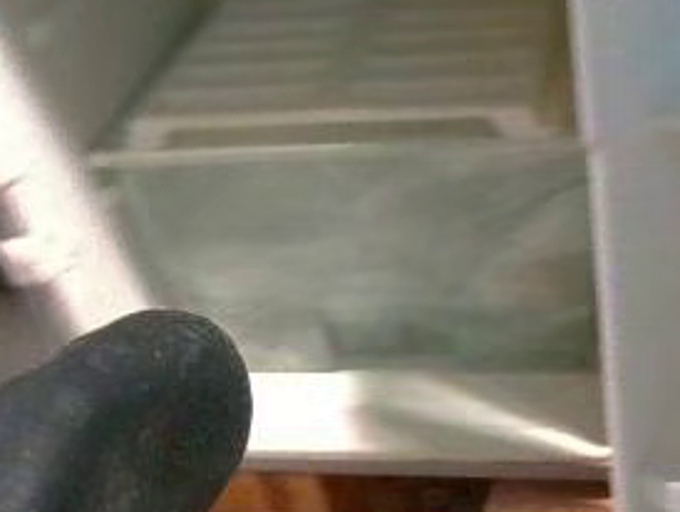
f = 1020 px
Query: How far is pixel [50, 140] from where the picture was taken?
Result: ~73.7 cm
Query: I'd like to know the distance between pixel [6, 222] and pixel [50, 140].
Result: ~6.7 cm
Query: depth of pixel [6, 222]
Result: ~71.1 cm
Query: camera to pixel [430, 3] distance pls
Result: ~81.8 cm
